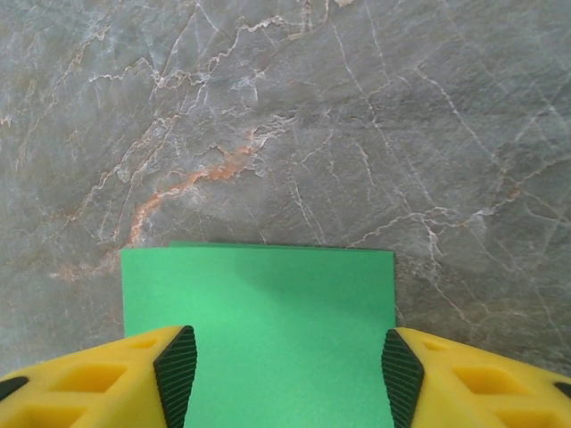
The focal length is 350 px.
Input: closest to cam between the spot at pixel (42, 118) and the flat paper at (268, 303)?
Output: flat paper at (268, 303)
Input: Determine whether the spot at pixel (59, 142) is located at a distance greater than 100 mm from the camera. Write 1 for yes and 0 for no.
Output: 1
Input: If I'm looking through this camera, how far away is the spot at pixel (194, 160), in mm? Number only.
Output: 136
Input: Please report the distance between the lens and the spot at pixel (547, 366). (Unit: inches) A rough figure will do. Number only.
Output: 3
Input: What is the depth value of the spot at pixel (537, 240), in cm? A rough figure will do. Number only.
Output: 8
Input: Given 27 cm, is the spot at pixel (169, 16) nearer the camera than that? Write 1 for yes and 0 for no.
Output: 1
